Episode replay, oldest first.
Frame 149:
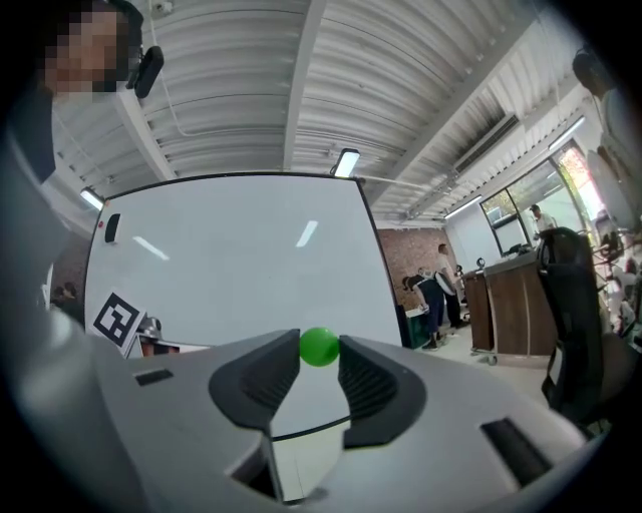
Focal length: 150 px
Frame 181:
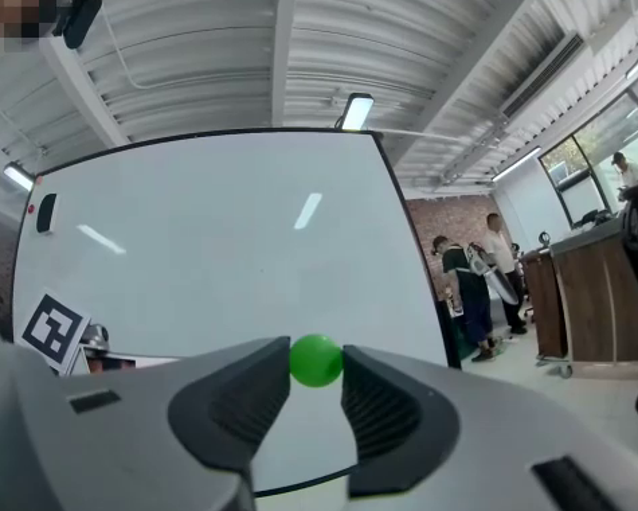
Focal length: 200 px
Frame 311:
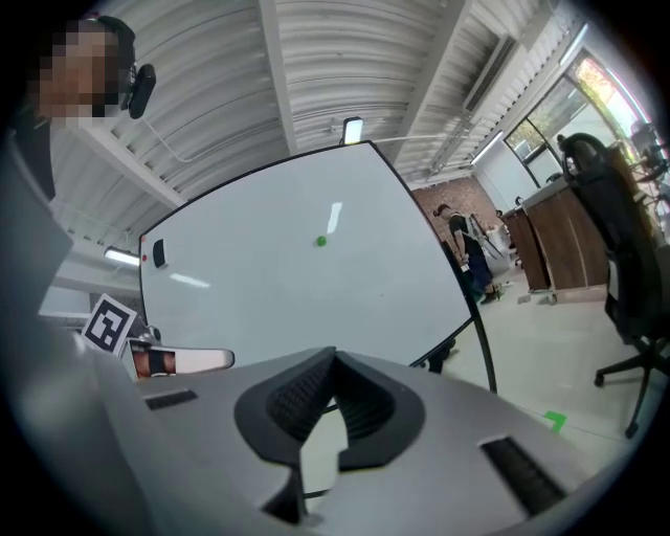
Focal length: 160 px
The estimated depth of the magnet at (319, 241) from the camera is 1.6ft.
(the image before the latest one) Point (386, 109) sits 6.2ft from the camera.
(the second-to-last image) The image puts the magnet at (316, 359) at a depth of 0.3ft.
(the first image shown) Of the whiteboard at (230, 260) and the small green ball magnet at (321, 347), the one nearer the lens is the small green ball magnet.
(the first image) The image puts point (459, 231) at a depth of 12.2ft.
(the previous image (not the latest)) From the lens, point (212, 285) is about 1.3ft away.
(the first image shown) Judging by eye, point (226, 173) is 1.6ft from the camera.
